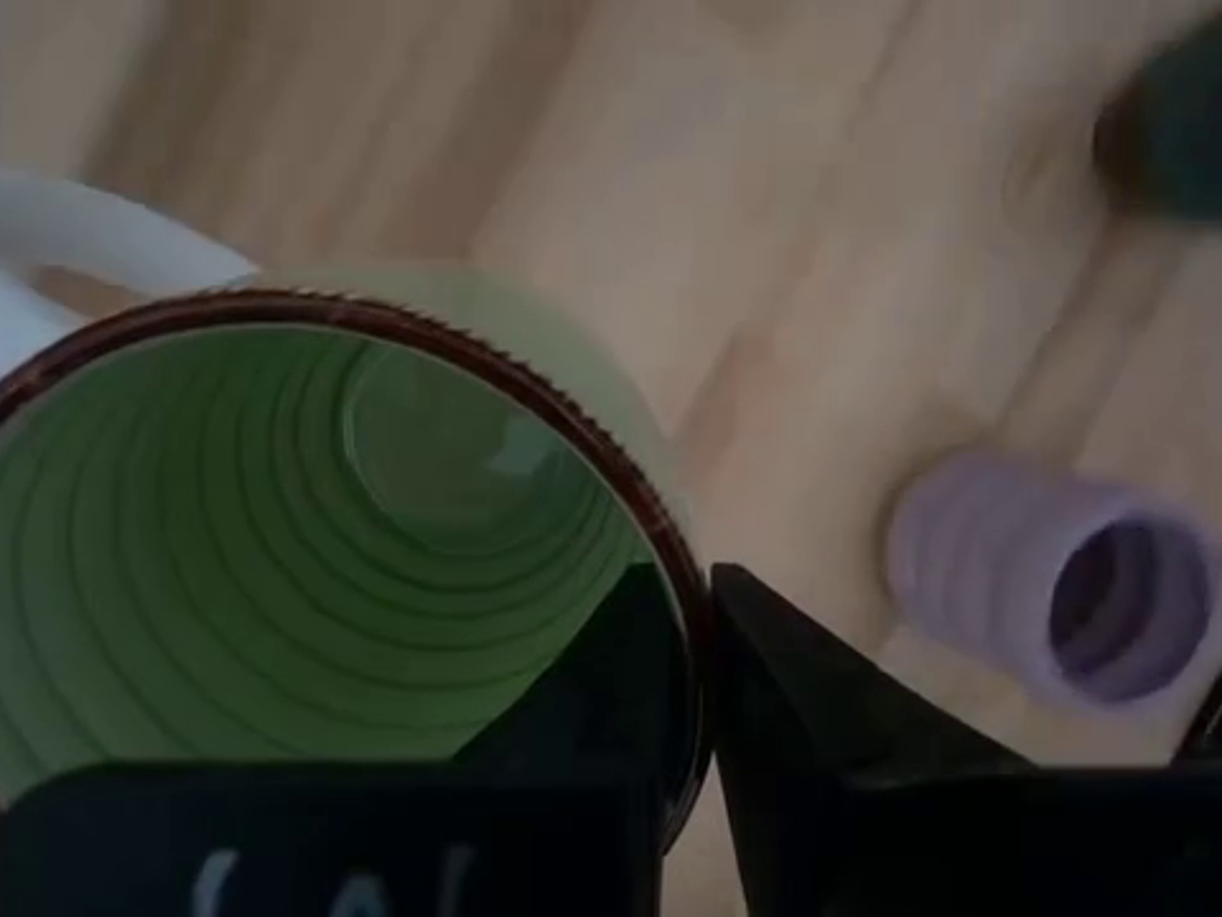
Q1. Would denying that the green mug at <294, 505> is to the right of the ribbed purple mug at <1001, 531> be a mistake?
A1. no

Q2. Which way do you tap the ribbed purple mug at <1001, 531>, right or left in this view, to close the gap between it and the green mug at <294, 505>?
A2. left

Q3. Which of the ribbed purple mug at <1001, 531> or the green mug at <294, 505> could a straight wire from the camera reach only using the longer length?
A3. the ribbed purple mug

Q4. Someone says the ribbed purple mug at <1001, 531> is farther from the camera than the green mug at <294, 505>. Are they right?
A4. yes

